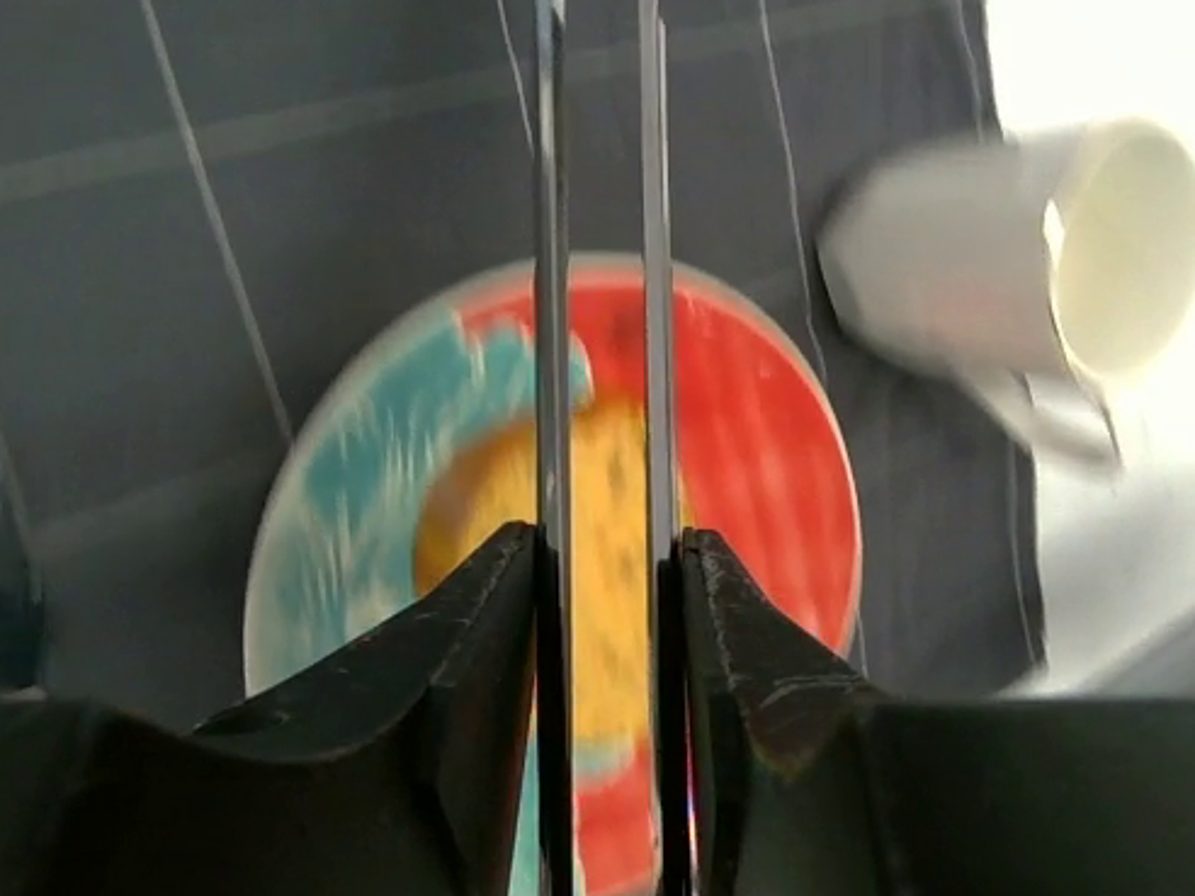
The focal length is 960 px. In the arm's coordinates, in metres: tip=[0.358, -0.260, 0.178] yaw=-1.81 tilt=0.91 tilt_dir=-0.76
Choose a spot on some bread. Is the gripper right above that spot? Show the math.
Bread: pixel (482, 494)
Where the gripper would land: (361, 446)
Error right in the picture ≈ 0.037 m
Error up in the picture ≈ -0.019 m
Picture right, in the arm's axes = (cos(yaw), sin(yaw)) = (cos(-1.81), sin(-1.81)) = (-0.237, -0.972)
Picture up, in the arm's axes = (-sin(yaw), cos(yaw)) = (0.972, -0.237)
Move = error right × picture right + error up × picture up = 0.037 × (-0.237, -0.972) + (-0.019) × (0.972, -0.237) = (-0.027, -0.031) m
Goal = tip + move = (0.358, -0.260) + (-0.027, -0.031) = (0.331, -0.291) m
Distance to move = √((-0.027)² + (-0.031)²) = 0.041 m
Lined up (within 0.02 m)? 0.041 ≥ 0.02, so no
